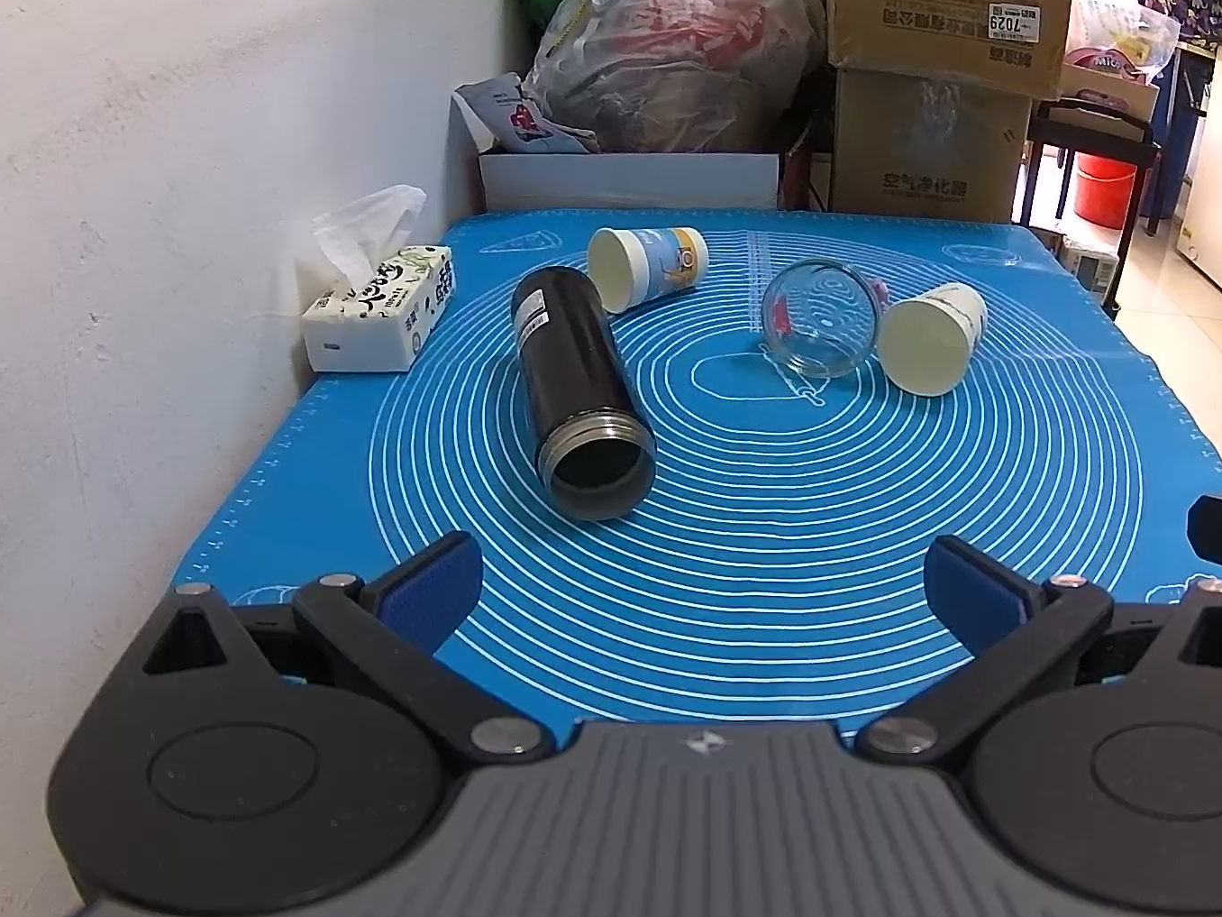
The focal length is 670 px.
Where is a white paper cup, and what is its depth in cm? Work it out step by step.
Pixel: (932, 333)
Endpoints: (885, 315), (973, 354)
Apparent span = √((973 - 885)² + (354 - 315)²) = 96 px
True span ≈ 6.5 cm
Depth = focal length × true span / apparent span = 670 × 6.5 / 96 = 45.4 cm
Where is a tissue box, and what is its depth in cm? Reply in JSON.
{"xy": [377, 329], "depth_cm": 45.7}
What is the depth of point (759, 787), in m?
0.053
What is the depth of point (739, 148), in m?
0.772
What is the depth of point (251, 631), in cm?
7.7
